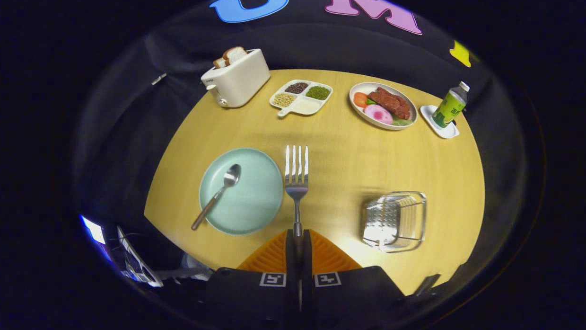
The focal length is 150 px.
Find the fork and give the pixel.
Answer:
[296, 176]

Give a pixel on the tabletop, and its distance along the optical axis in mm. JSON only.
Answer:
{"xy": [362, 150], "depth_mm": 316}

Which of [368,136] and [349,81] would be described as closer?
[368,136]

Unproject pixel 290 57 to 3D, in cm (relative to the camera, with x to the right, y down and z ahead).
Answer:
(-1.7, -52.7, 50.9)

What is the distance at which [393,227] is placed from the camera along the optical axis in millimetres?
227

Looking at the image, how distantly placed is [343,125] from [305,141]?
0.354 feet

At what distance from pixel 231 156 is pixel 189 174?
0.542ft

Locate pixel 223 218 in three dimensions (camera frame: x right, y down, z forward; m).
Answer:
(-0.155, 0.133, 0.296)

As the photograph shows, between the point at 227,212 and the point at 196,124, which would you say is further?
the point at 196,124

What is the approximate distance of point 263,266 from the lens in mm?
76

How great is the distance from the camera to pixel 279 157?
34.8 centimetres

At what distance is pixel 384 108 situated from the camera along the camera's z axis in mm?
343

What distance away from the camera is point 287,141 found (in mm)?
365

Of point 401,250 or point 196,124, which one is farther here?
point 196,124

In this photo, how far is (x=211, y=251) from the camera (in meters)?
0.271

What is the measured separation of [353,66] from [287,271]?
730mm

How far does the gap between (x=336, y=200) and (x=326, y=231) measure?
7.1cm

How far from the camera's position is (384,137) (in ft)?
1.052

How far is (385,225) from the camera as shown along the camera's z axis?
233mm
